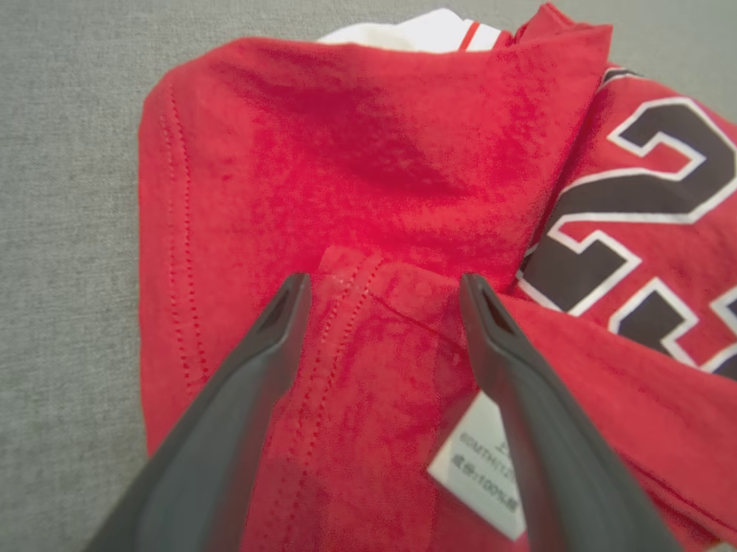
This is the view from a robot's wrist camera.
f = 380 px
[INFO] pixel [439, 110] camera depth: 12 centimetres
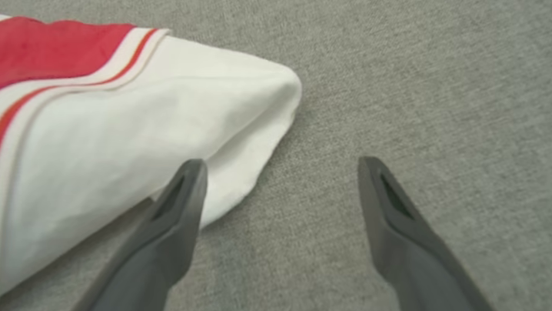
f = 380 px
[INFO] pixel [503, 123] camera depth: 11 centimetres
